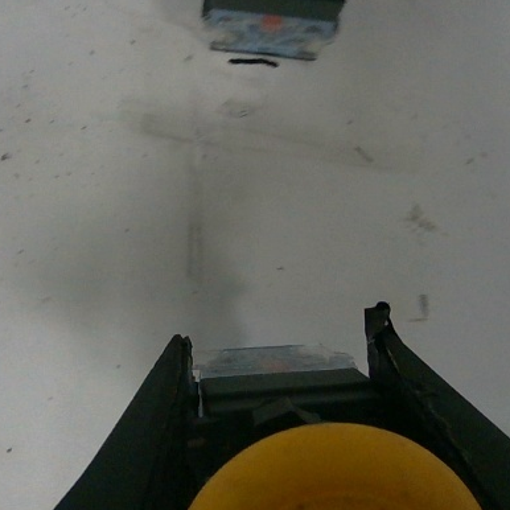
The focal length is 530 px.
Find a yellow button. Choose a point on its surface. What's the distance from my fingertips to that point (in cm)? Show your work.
Where the fingertips would meet: at (260, 341), depth ~ 10.0 cm
Yellow button: at (330, 488), depth ~ 6.0 cm
Ahead = object depth - fingertip depth = 6.0 - 10.0 = -4.0 cm
Right of the fingertips ~ 0.5 cm
Down from the fingertips ~ 0.8 cm
Distance = sqrt(ahead**2 + right**2 + down**2) = sqrt((-4.0)**2 + 0.5**2 + 0.8**2) = 4.1 cm
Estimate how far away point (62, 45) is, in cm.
15.7
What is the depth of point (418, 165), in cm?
15.7
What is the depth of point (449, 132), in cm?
15.8
